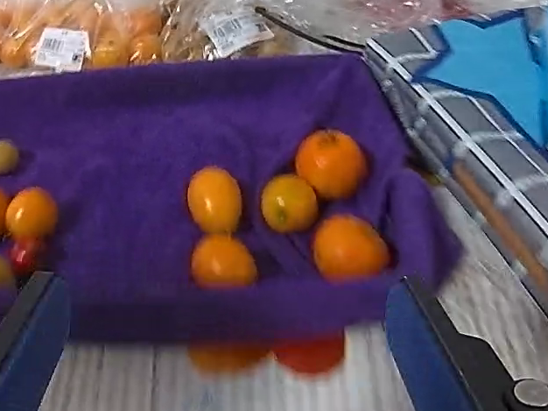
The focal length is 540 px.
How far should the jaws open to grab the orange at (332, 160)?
44 millimetres

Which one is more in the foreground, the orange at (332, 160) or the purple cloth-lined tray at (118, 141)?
the orange

